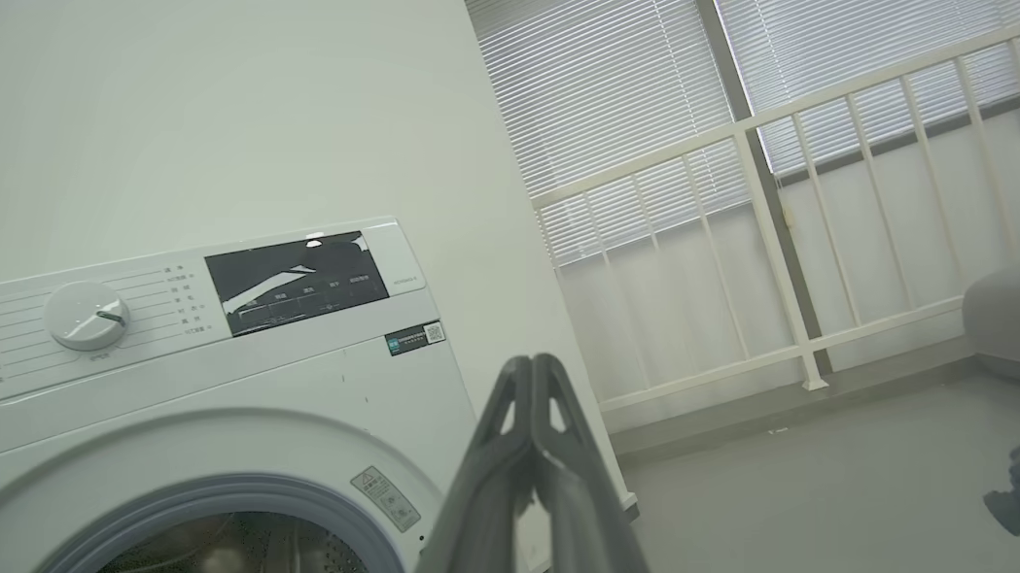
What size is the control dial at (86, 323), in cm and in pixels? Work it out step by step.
Actual size ~ 5.9 cm
Endpoints: (86, 281), (86, 352)
Size in pixels = 352 - 281 = 71 px
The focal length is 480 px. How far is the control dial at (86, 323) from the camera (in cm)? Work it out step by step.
Distance = focal length * actual size / size in pixels = 480 * 5.9 / 71 = 39.9 cm
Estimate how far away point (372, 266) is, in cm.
52.8
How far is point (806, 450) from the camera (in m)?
1.500
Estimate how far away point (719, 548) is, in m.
1.158
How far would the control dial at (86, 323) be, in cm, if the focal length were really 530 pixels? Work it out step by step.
Distance = focal length * actual size / size in pixels = 530 * 5.9 / 71 = 44.0 cm
